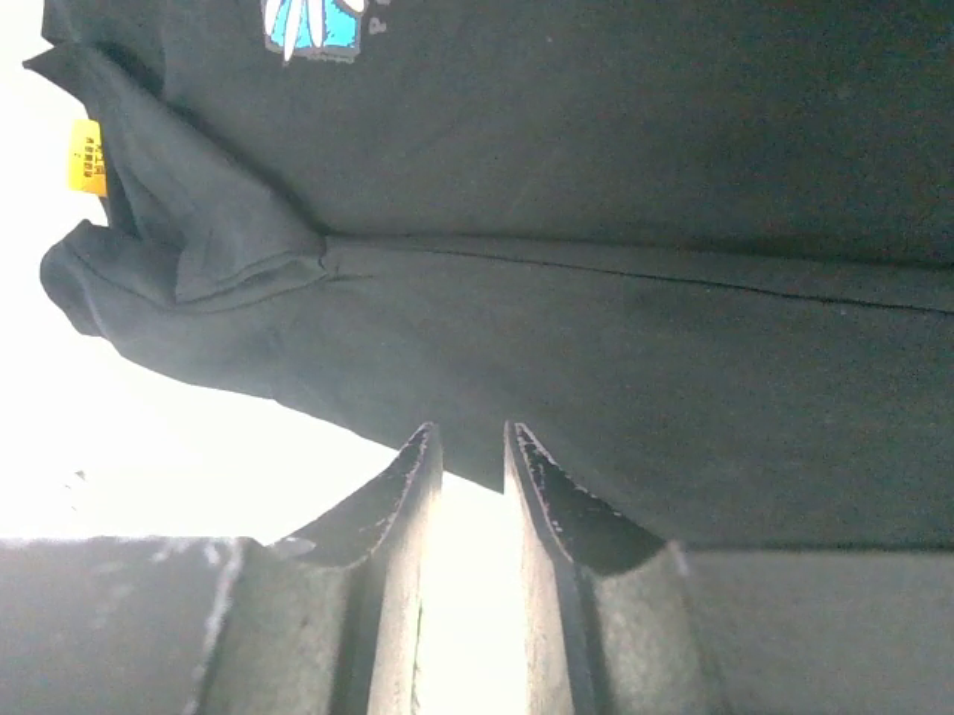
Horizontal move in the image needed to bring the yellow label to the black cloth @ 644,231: right.
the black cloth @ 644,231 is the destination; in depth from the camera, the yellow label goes closer
